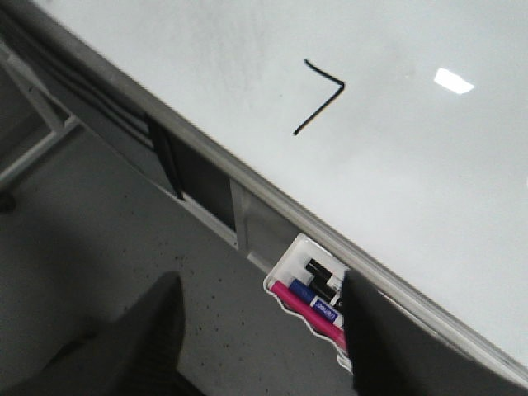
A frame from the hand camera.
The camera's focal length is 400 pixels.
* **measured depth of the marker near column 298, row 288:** 47.5 centimeters
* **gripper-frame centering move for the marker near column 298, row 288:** 4.0 centimeters right, then 20.5 centimeters down
